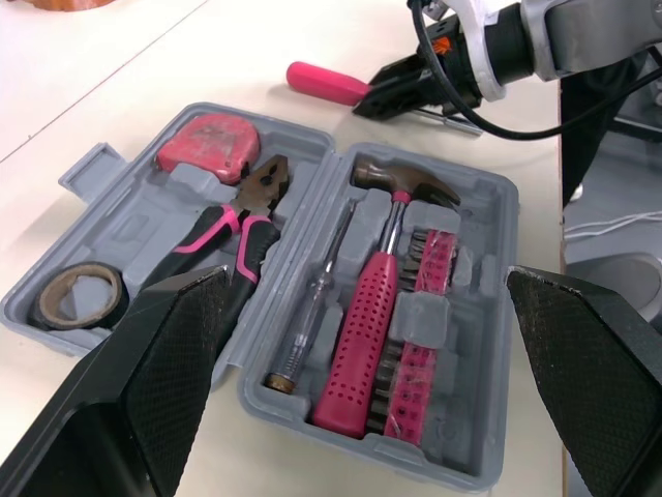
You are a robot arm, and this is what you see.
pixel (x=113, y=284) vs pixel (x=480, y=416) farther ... pixel (x=113, y=284)
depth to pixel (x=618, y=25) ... 0.234 meters
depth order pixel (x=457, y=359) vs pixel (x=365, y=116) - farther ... pixel (x=365, y=116)
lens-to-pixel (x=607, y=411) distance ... 0.066 meters
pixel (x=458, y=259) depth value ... 0.243 meters
